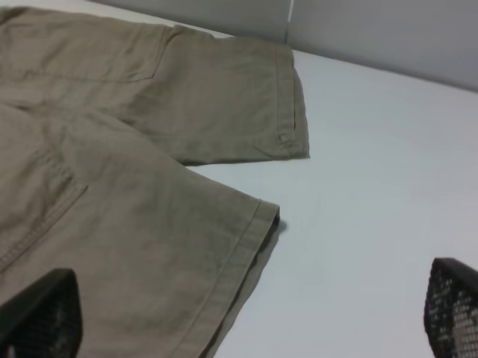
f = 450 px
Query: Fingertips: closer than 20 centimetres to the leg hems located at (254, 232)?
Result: nope
